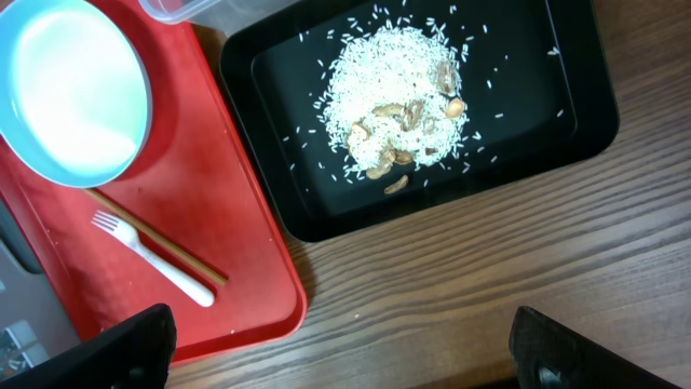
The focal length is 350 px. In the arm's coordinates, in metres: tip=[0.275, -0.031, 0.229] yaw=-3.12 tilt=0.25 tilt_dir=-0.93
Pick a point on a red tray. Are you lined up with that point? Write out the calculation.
Red tray: pixel (188, 189)
Where the gripper would land: (381, 176)
Offset right in the picture ≈ -0.198 m
Offset up in the picture ≈ -0.021 m
Picture right, in the arm's axes = (cos(yaw), sin(yaw)) = (cos(-3.12), sin(-3.12)) = (-1.000, -0.022)
Picture up, in the arm's axes = (-sin(yaw), cos(yaw)) = (0.022, -1.000)
Move = offset right * picture right + offset up * picture up = -0.198 * (-1.000, -0.022) + (-0.021) * (0.022, -1.000) = (0.198, 0.025) m
Goal = tip + move = (0.275, -0.031) + (0.198, 0.025) = (0.473, -0.006) m
Distance to move = sqrt(0.198^2 + 0.025^2) = 0.200 m
Lined up (within 0.02 m)? 0.200 >= 0.02, so no
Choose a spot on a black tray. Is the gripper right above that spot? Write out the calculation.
Black tray: pixel (545, 84)
Where the gripper would land: (381, 176)
Offset right in the picture ≈ 0.131 m
Offset up in the picture ≈ 0.080 m
Picture right, in the arm's axes = (cos(yaw), sin(yaw)) = (cos(-3.12), sin(-3.12)) = (-1.000, -0.022)
Picture up, in the arm's axes = (-sin(yaw), cos(yaw)) = (0.022, -1.000)
Move = offset right * picture right + offset up * picture up = 0.131 * (-1.000, -0.022) + 0.080 * (0.022, -1.000) = (-0.129, -0.083) m
Goal = tip + move = (0.275, -0.031) + (-0.129, -0.083) = (0.146, -0.114) m
Distance to move = sqrt((-0.129)^2 + (-0.083)^2) = 0.153 m
Lined up (within 0.02 m)? 0.153 >= 0.02, so no
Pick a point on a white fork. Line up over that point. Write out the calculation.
White fork: pixel (104, 220)
Where the gripper would land: (381, 176)
Offset right in the picture ≈ -0.306 m
Offset up in the picture ≈ -0.061 m
Picture right, in the arm's axes = (cos(yaw), sin(yaw)) = (cos(-3.12), sin(-3.12)) = (-1.000, -0.022)
Picture up, in the arm's axes = (-sin(yaw), cos(yaw)) = (0.022, -1.000)
Move = offset right * picture right + offset up * picture up = -0.306 * (-1.000, -0.022) + (-0.061) * (0.022, -1.000) = (0.305, 0.068) m
Goal = tip + move = (0.275, -0.031) + (0.305, 0.068) = (0.580, 0.037) m
Distance to move = sqrt(0.305^2 + 0.068^2) = 0.312 m
Lined up to begin with (within 0.02 m)? 0.312 >= 0.02, so no
